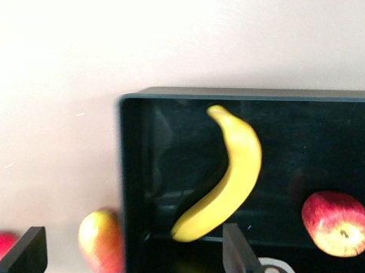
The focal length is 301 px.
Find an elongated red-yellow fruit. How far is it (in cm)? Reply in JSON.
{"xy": [102, 245], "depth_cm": 40.2}
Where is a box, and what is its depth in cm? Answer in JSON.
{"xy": [137, 185], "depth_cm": 37.6}
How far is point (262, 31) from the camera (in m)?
0.349
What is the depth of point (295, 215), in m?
0.404
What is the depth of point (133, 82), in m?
0.386
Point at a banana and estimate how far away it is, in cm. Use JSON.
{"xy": [227, 177], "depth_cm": 37.4}
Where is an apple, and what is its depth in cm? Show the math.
Pixel: (338, 223)
Edge pixels: (315, 244), (359, 201)
Span in pixels = √((359 - 315)² + (244 - 201)²) = 62 px
True span ≈ 7.0 cm
Depth = focal length · true span / span in pixels = 301 · 7.0 / 62 = 34.0 cm
